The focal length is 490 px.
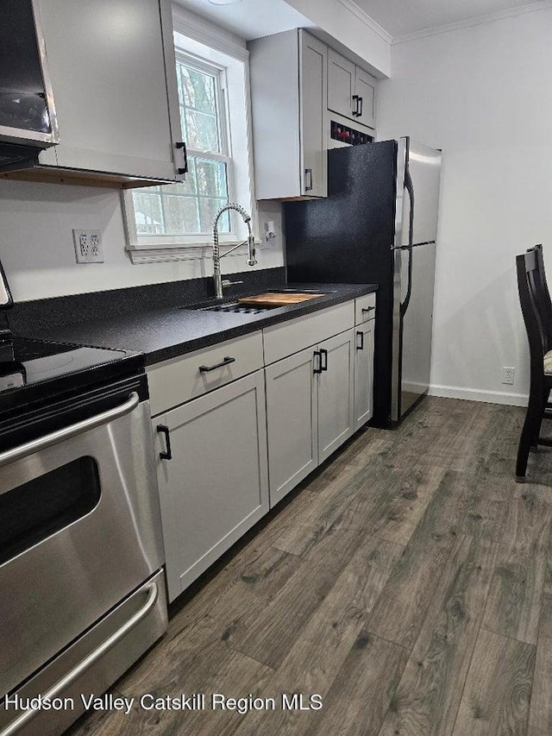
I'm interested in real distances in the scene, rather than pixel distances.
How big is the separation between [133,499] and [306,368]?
3.56 feet

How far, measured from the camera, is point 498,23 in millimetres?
2951

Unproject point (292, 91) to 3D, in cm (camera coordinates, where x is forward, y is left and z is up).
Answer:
(253, -9, 143)

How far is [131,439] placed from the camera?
127 cm

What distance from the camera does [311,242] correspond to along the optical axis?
2984 mm

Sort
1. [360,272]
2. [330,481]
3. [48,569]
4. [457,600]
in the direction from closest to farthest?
[48,569] < [457,600] < [330,481] < [360,272]

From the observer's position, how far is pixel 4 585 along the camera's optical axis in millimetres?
997

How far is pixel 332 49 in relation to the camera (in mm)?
2752

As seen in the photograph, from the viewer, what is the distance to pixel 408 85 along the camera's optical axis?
3283 mm

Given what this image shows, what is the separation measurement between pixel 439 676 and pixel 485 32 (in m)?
3.45

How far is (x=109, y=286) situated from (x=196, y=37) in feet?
4.17

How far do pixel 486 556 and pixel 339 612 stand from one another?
636 millimetres

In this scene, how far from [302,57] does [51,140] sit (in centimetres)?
176

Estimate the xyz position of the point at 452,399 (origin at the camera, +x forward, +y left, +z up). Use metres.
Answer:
(3.52, -1.27, -0.23)

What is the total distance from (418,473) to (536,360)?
0.77 metres

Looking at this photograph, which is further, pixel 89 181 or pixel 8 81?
pixel 89 181

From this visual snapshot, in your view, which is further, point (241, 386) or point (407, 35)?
point (407, 35)

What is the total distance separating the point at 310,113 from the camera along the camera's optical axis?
8.52ft

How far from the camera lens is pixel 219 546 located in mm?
1725

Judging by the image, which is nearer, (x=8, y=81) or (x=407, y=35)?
(x=8, y=81)

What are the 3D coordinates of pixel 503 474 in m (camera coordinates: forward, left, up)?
(2.42, -1.13, -0.53)

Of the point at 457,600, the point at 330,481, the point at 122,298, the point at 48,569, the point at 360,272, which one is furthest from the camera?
the point at 360,272

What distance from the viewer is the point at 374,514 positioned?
6.93 feet
